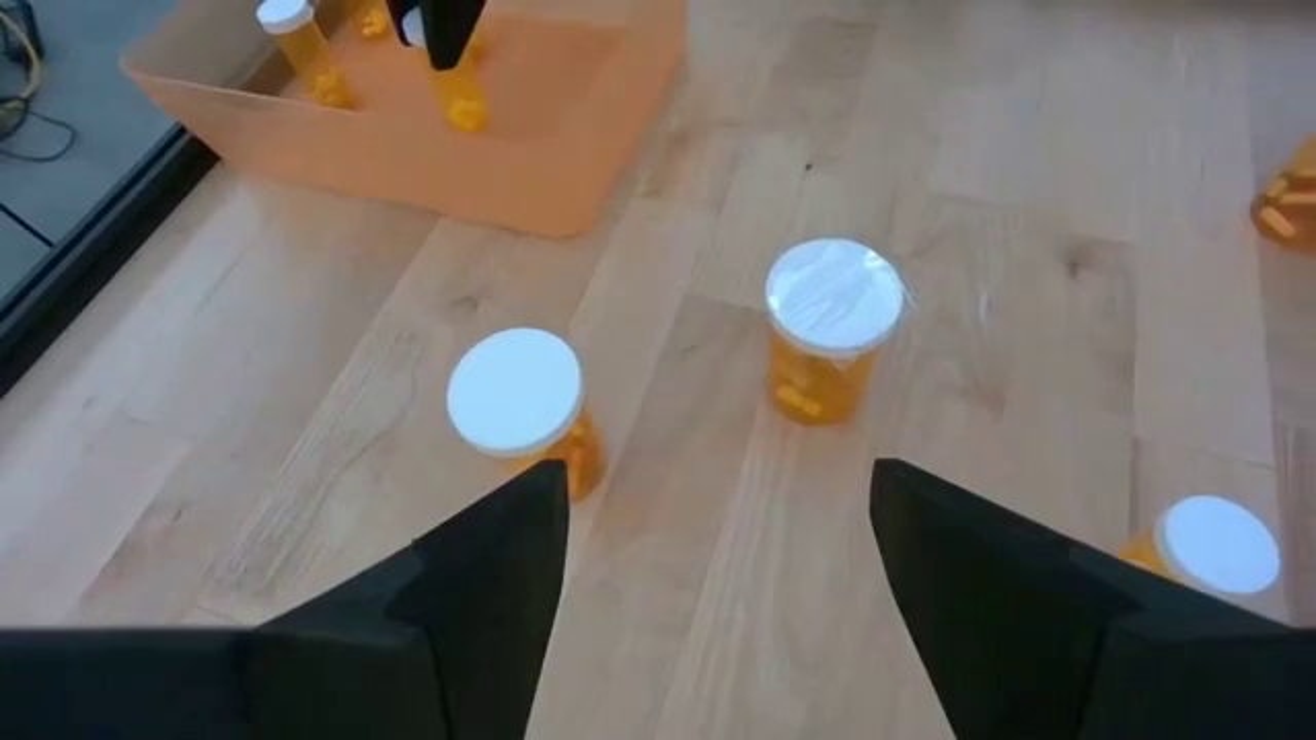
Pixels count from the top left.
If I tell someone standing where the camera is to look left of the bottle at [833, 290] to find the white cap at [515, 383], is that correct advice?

yes

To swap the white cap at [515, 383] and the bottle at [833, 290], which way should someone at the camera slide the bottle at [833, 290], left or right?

left

